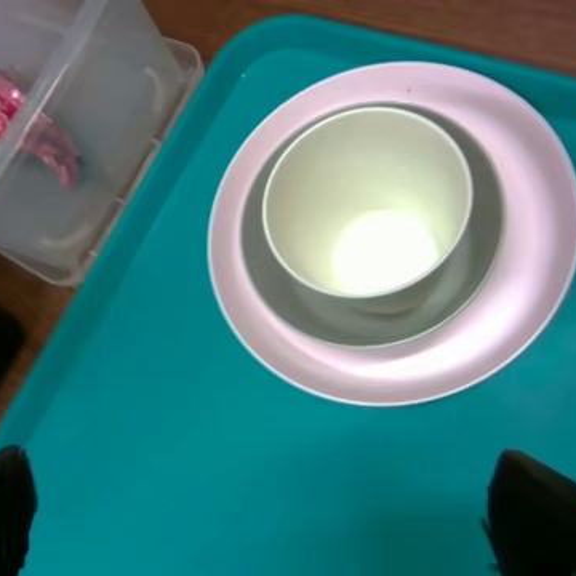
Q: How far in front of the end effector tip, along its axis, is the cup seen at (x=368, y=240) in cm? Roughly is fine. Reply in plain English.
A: Around 19 centimeters forward.
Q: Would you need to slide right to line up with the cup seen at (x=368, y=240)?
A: Yes
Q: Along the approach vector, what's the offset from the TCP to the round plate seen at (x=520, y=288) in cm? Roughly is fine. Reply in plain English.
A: About 15 centimeters, forward only.
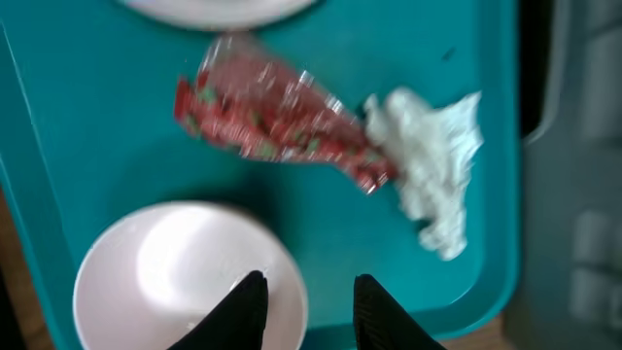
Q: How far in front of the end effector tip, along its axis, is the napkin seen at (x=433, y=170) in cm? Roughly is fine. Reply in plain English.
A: Around 7 centimeters forward.
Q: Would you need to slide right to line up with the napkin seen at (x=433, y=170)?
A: Yes
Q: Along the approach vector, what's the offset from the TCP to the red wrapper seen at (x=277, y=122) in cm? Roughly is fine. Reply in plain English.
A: About 9 centimeters, forward only.
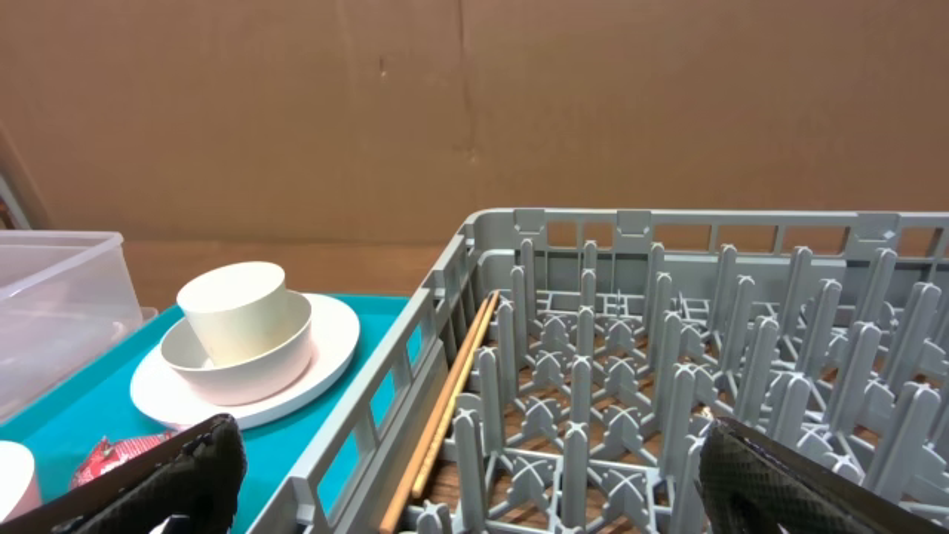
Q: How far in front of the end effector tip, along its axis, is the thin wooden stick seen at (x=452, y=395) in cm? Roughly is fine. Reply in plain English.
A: Around 20 centimeters forward.
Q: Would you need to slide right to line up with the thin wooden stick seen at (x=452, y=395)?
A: No
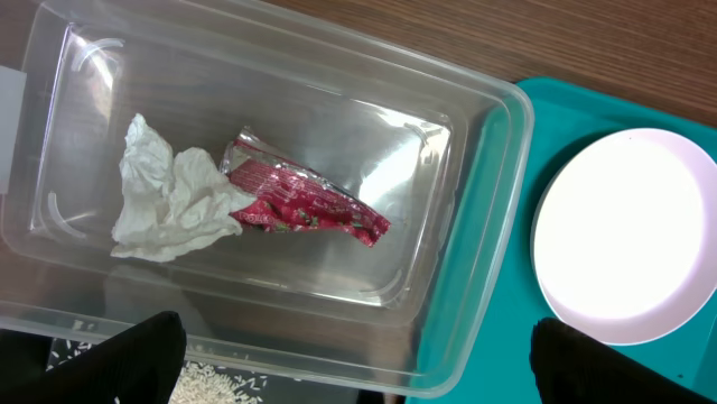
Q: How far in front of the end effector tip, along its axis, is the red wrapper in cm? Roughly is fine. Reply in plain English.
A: Around 16 centimeters forward.
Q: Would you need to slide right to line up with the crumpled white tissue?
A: No
